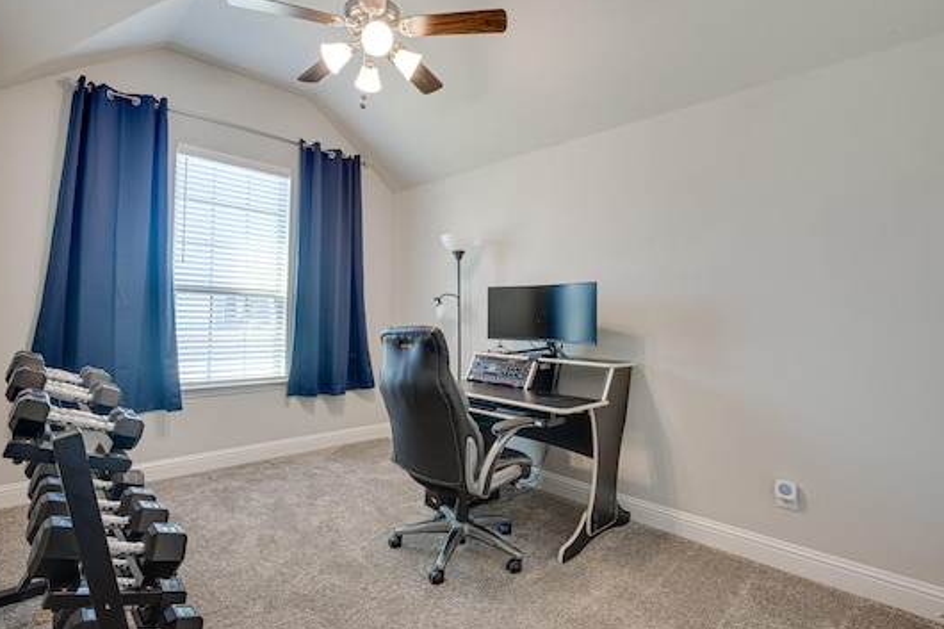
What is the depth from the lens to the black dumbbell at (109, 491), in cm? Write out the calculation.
Opposite edges: (30, 501), (156, 498)
True span across the line of sight ≈ 36.1 cm
Span in pixels = √((156 − 30)² + (501 − 498)²) = 126 px
Focal length ≈ 480 px
Depth = focal length × true span / span in pixels = 480 × 36.1 / 126 = 137.5 cm
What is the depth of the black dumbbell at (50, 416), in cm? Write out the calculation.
Opposite edges: (10, 412), (144, 427)
True span across the line of sight ≈ 37.7 cm
Span in pixels = √((144 − 10)² + (427 − 412)²) = 135 px
Depth = focal length × true span / span in pixels = 480 × 37.7 / 135 = 134.0 cm
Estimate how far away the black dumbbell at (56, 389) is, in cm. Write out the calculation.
Opposite edges: (7, 381), (122, 397)
True span across the line of sight ≈ 38.1 cm
Span in pixels = √((122 − 7)² + (397 − 381)²) = 116 px
Depth = focal length × true span / span in pixels = 480 × 38.1 / 116 = 157.7 cm
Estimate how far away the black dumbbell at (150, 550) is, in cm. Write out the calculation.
Opposite edges: (31, 546), (185, 554)
True span across the line of sight ≈ 36.2 cm
Span in pixels = √((185 − 31)² + (554 − 546)²) = 154 px
Depth = focal length × true span / span in pixels = 480 × 36.2 / 154 = 112.8 cm
